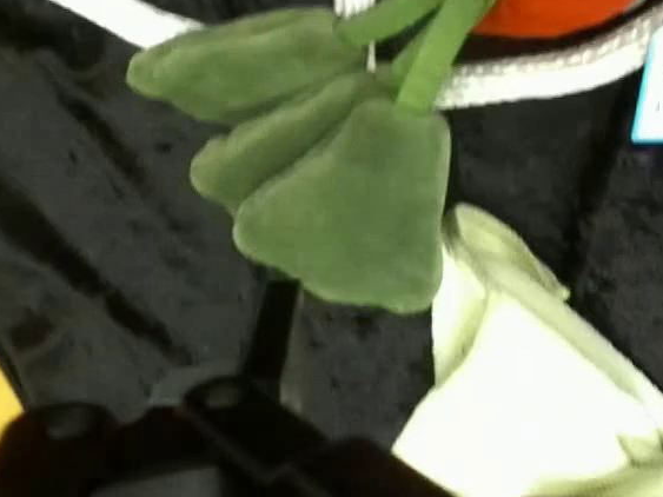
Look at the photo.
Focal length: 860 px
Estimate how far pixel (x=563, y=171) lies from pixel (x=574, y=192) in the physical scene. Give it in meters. Approx. 0.009 m.
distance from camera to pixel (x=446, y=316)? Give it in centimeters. Approx. 29.8 cm.
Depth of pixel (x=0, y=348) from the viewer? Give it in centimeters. Approx. 38.8 cm.
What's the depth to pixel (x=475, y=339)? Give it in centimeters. Approx. 28.3 cm.
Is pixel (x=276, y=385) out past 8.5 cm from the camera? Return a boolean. True
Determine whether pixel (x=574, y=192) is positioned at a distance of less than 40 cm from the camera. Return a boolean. True
